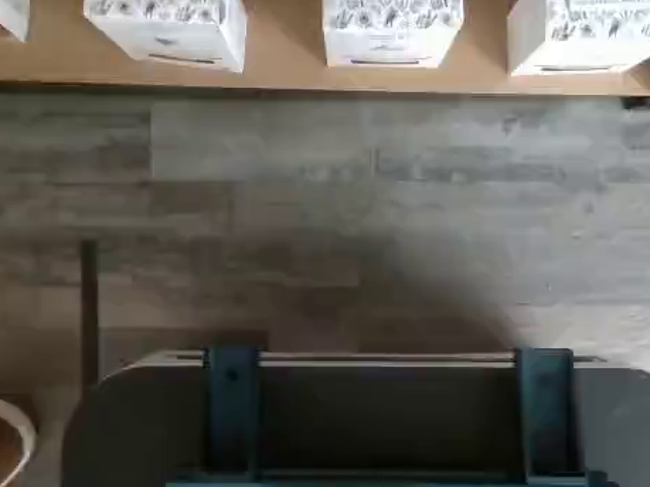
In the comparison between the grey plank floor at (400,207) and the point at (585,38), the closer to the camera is the point at (585,38).
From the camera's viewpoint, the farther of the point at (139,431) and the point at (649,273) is the point at (649,273).
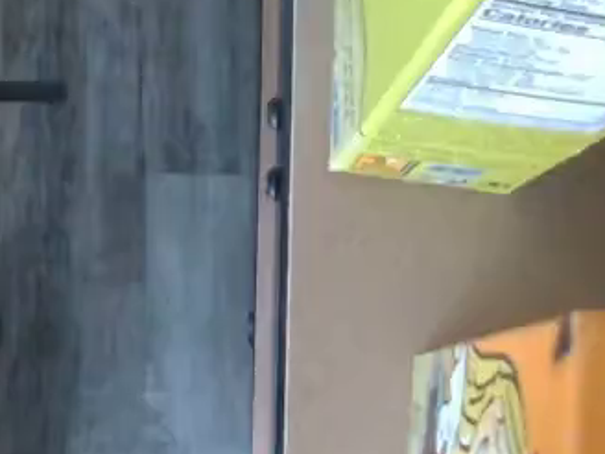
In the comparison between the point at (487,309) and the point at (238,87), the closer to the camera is the point at (487,309).
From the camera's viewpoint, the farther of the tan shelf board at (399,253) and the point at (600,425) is the tan shelf board at (399,253).
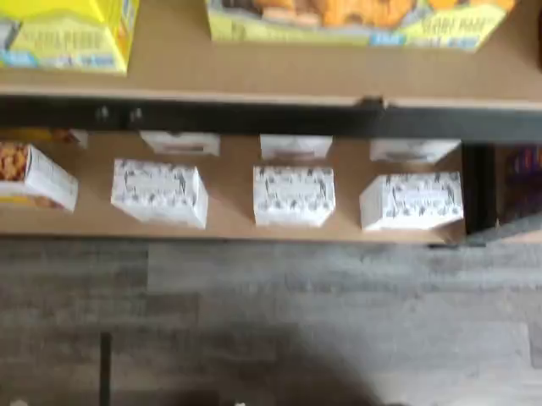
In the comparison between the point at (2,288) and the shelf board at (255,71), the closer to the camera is the shelf board at (255,71).
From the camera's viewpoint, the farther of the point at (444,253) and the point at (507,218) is the point at (444,253).
